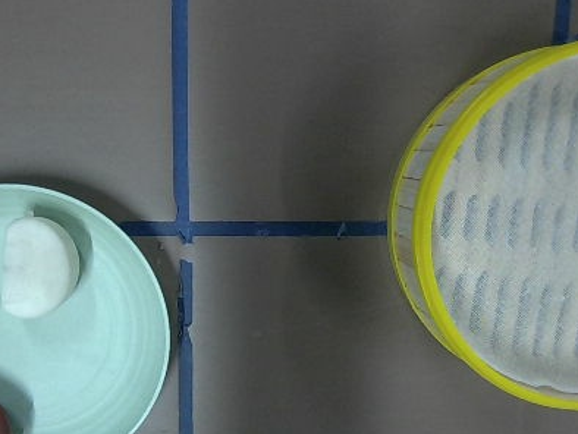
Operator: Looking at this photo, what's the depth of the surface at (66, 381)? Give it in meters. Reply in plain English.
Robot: The camera sees the surface at (66, 381) at a depth of 0.46 m.
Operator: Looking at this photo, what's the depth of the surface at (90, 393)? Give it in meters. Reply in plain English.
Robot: Along the camera's viewing axis, the surface at (90, 393) is 0.46 m out.
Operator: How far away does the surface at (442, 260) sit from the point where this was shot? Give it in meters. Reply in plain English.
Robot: The estimated depth of the surface at (442, 260) from the camera is 0.44 m.
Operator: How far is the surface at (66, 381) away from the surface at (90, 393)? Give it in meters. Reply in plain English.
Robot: Straight-line distance, the surface at (66, 381) to the surface at (90, 393): 0.02 m.
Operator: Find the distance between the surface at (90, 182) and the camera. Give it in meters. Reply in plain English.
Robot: The camera is separated from the surface at (90, 182) by 0.45 m.
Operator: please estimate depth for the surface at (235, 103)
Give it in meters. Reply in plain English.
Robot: Relative to the camera, the surface at (235, 103) sits at a depth of 0.45 m.
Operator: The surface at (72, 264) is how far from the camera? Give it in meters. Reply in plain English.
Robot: Measured from the camera, the surface at (72, 264) is 0.42 m away.
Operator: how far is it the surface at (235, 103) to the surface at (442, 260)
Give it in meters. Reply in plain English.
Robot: The surface at (235, 103) and the surface at (442, 260) are 0.17 m apart.
